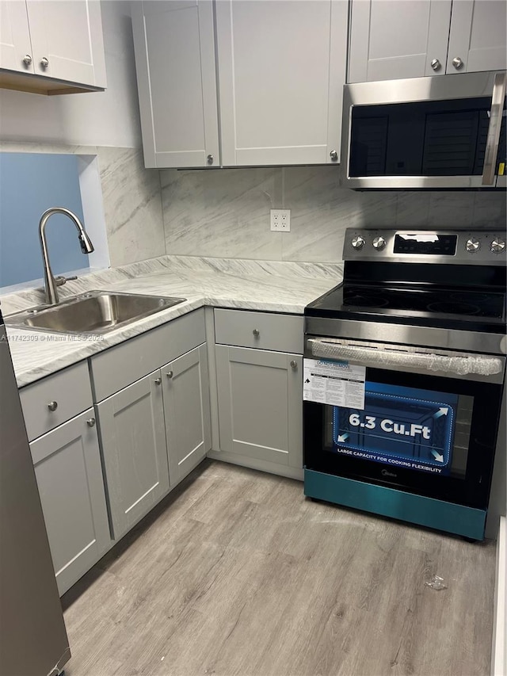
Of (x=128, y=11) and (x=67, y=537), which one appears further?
(x=128, y=11)

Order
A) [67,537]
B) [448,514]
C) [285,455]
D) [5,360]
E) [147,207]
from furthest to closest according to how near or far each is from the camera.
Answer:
1. [147,207]
2. [285,455]
3. [448,514]
4. [67,537]
5. [5,360]

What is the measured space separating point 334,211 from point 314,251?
0.22m

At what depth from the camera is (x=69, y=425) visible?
159cm

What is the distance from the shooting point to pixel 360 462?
205 cm

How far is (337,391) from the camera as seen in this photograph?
1985 millimetres

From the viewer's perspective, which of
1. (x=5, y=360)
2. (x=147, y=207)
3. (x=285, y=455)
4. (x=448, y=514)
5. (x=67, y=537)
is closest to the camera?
(x=5, y=360)

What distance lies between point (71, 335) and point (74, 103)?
1.19 metres

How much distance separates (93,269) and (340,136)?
4.35 ft

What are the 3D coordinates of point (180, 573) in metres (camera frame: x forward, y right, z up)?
(1.87, -0.27, -0.88)

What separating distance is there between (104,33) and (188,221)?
3.18ft

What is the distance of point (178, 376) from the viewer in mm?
2148

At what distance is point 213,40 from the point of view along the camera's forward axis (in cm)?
216

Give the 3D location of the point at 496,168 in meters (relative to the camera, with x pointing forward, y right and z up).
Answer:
(1.78, 0.87, 0.60)

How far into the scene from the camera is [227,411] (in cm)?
239

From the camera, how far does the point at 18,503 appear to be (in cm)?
121

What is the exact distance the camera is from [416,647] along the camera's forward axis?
1.55m

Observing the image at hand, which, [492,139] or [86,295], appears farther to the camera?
[86,295]

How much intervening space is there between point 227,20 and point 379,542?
7.39ft

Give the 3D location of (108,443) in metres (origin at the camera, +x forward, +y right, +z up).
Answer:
(1.77, -0.52, -0.37)

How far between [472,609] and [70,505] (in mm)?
1380

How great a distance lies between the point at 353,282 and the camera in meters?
2.33

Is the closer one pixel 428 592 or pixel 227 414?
pixel 428 592
